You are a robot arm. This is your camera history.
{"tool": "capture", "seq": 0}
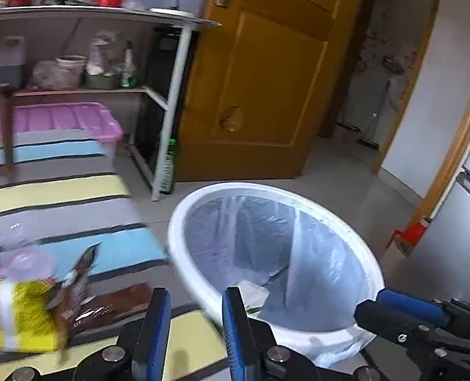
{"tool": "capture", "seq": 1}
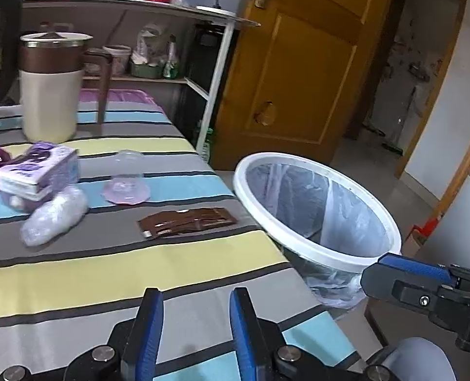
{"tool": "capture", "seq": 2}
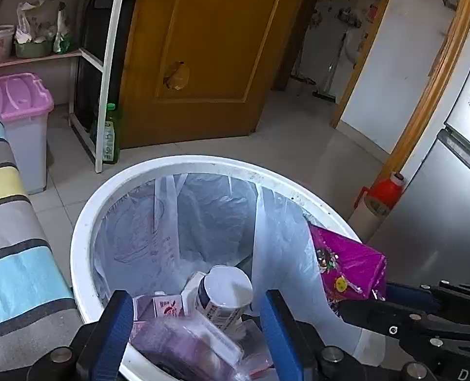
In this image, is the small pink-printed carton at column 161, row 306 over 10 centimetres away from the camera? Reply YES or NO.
YES

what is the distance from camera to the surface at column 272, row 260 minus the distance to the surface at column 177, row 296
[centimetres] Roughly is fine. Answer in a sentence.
From the viewpoint, the surface at column 272, row 260 is farther than the surface at column 177, row 296 by approximately 5 centimetres.

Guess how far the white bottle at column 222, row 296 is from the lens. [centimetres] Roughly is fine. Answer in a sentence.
The white bottle at column 222, row 296 sits 25 centimetres from the camera.

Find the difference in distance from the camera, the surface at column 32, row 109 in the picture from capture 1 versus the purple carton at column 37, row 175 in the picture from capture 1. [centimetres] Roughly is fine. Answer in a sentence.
Along the optical axis, the surface at column 32, row 109 in the picture from capture 1 is offset behind the purple carton at column 37, row 175 in the picture from capture 1 by 8 centimetres.

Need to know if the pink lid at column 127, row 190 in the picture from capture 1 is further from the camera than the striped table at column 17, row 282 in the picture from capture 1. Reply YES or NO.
YES

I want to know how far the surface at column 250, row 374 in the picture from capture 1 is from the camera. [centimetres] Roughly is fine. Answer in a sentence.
Along the camera's viewing axis, the surface at column 250, row 374 in the picture from capture 1 is 7 centimetres out.

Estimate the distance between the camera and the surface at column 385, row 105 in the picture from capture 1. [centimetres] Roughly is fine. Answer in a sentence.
From where the picture was taken, the surface at column 385, row 105 in the picture from capture 1 is about 309 centimetres away.

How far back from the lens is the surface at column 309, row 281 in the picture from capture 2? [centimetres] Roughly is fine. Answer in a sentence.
In camera coordinates, the surface at column 309, row 281 in the picture from capture 2 has a depth of 29 centimetres.

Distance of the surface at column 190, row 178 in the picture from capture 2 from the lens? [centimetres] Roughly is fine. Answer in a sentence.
The camera depth at the surface at column 190, row 178 in the picture from capture 2 is 29 centimetres.

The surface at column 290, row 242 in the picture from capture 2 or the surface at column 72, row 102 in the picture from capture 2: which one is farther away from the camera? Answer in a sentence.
Of the surface at column 290, row 242 in the picture from capture 2 and the surface at column 72, row 102 in the picture from capture 2, the camera is farther from the surface at column 72, row 102 in the picture from capture 2.

